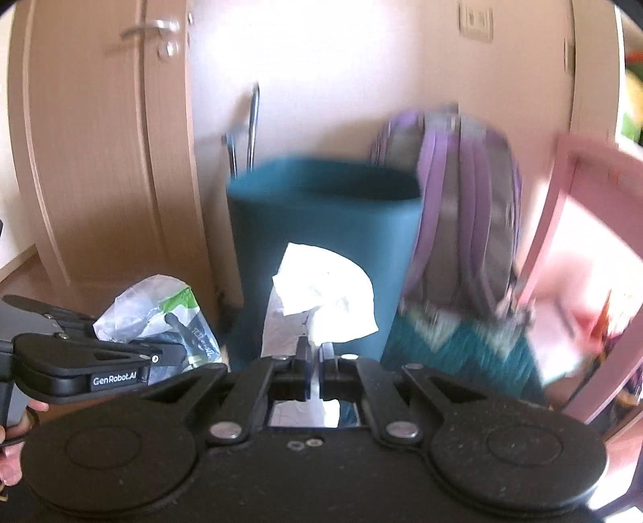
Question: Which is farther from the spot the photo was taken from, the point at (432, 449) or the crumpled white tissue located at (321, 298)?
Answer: the crumpled white tissue located at (321, 298)

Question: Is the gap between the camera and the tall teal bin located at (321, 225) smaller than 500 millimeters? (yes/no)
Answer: yes

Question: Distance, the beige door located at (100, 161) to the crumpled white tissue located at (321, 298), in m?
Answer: 0.893 meters

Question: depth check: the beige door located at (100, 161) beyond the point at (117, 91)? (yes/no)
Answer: yes

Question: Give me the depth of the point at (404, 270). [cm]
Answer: 31.9 centimeters

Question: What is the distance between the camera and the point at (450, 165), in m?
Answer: 0.545 meters

